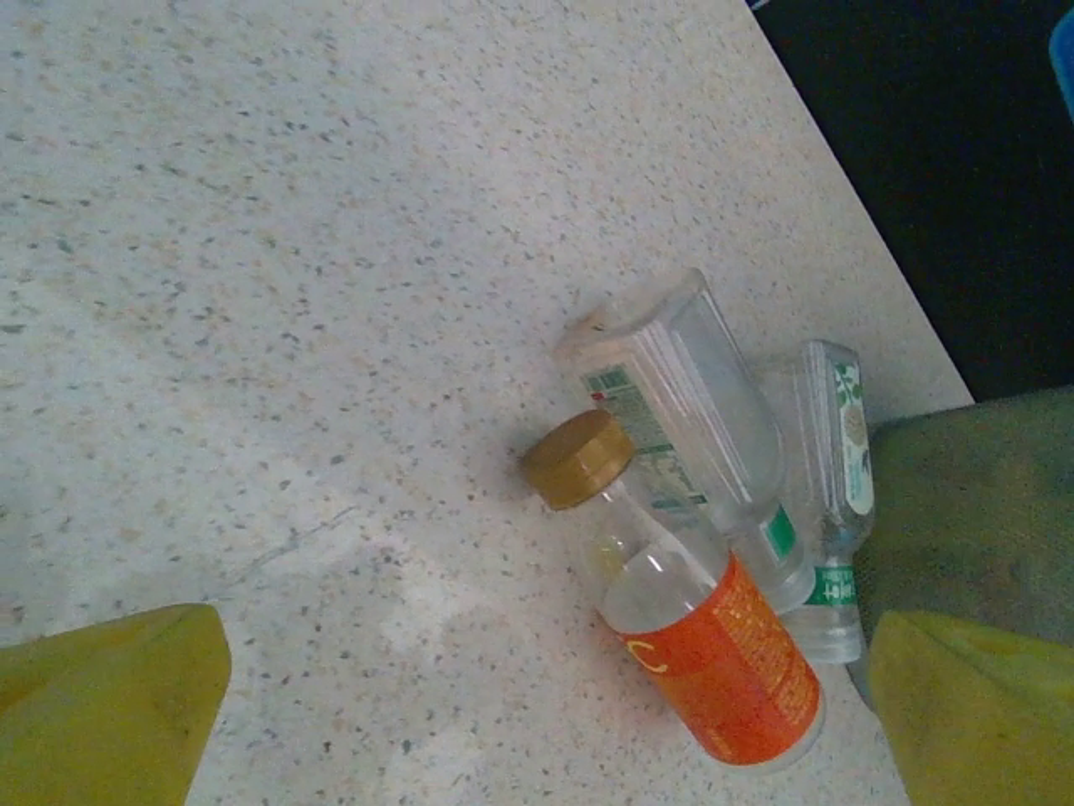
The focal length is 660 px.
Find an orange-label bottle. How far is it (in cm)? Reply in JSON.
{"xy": [725, 664], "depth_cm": 24.2}
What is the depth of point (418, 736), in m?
0.216
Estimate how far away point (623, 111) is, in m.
0.345
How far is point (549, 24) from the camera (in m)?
0.317
